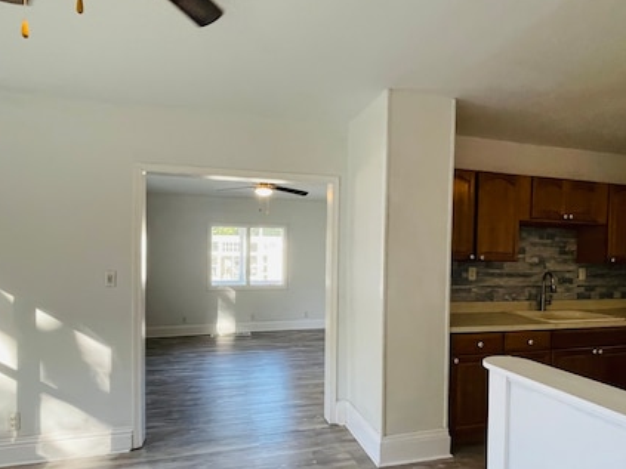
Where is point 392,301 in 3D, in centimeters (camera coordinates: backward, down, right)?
(-273, 46, 54)

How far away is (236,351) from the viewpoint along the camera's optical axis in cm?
589

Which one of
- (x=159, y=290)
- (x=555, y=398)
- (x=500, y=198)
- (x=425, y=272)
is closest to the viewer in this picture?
(x=555, y=398)

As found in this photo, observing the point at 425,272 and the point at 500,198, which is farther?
the point at 500,198

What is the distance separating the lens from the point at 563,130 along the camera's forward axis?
348 cm

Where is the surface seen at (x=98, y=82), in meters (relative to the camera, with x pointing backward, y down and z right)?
(-2.64, -0.94, -1.34)

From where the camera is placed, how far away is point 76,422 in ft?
9.21

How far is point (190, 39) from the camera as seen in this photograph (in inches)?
84.2

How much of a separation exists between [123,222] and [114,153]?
498mm

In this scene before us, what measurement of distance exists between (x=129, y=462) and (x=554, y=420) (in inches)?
105

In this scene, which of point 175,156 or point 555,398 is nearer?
point 555,398

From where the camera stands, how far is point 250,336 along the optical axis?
695cm

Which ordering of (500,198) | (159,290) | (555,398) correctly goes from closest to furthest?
(555,398) < (500,198) < (159,290)

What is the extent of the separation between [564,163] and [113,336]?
428cm

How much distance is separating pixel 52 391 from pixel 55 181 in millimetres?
1450

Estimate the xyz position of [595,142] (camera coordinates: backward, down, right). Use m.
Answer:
(-3.80, -0.83, 2.60)

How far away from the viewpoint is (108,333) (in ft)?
9.54

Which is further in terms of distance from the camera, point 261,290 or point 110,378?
point 261,290

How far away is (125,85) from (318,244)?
5455 millimetres

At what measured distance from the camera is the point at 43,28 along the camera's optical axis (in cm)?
205

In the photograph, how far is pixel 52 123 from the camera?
289 cm

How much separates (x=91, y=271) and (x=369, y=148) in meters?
2.18

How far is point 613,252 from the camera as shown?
12.3ft
